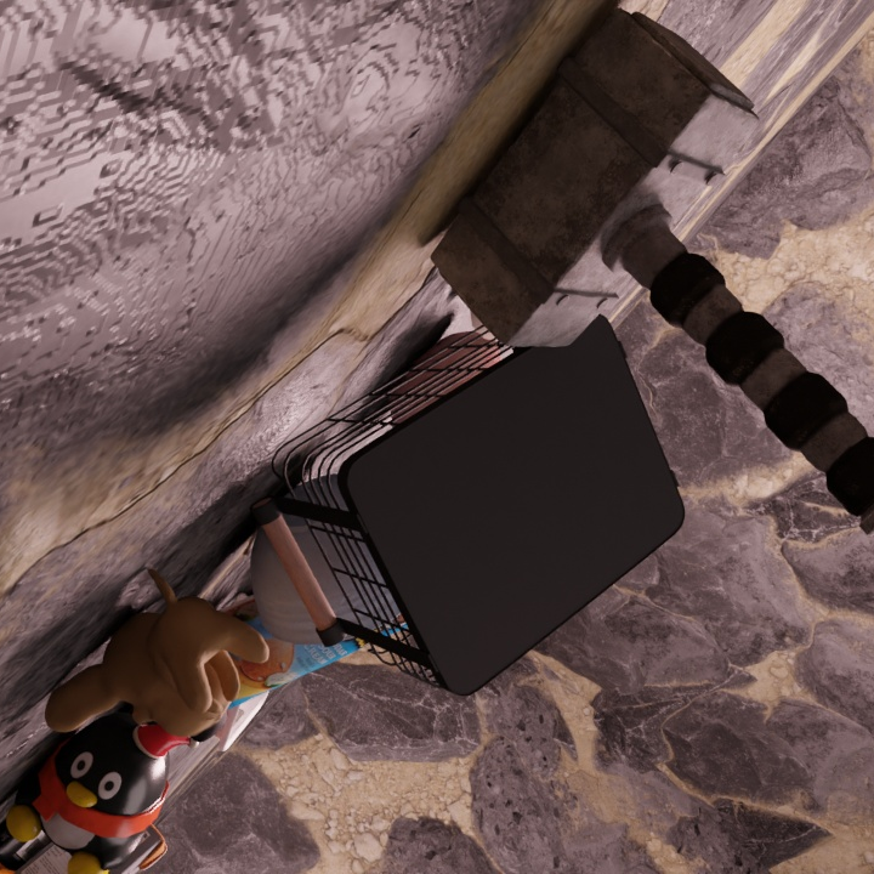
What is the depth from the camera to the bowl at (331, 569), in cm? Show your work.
Edge pixels: (306, 472), (390, 650)
Real span parallel to the image plane: about 14.6 cm
Span in the image = sqrt((390 - 306)^2 + (650 - 472)^2) = 197 px
Focal length: about 1110 px
Depth = focal length * real span / span in the image = 1110 * 14.6 / 197 = 82.3 cm
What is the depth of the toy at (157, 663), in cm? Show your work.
Edge pixels: (168, 583), (52, 730)
Real span parallel to the image plane: about 11.6 cm
Span in the image = sqrt((168 - 52)^2 + (730 - 583)^2) = 187 px
Depth = focal length * real span / span in the image = 1110 * 11.6 / 187 = 68.9 cm
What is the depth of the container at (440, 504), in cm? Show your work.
Edge pixels: (267, 633), (642, 400)
Real span parallel to the image plane: about 28.6 cm
Span in the image = sqrt((642 - 267)^2 + (633 - 400)^2) = 441 px
Depth = focal length * real span / span in the image = 1110 * 28.6 / 441 = 72.0 cm
